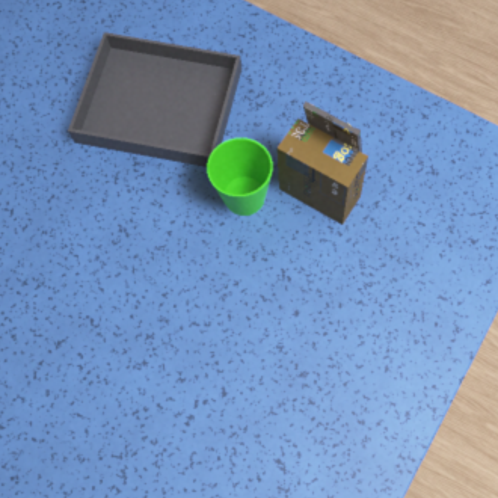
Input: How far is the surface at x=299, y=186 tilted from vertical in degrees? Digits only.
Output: 0
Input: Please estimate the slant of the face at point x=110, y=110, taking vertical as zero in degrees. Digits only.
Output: 90
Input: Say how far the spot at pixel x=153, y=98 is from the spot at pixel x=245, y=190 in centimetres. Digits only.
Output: 17.1
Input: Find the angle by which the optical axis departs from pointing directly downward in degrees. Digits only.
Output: 20
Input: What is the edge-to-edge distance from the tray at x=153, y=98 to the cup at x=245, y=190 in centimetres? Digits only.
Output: 2.4
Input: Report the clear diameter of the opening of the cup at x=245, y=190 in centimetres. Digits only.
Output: 6.5
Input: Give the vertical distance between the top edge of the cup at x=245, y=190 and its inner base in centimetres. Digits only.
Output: 7.2
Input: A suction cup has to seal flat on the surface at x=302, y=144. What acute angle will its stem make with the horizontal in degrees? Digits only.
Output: 90
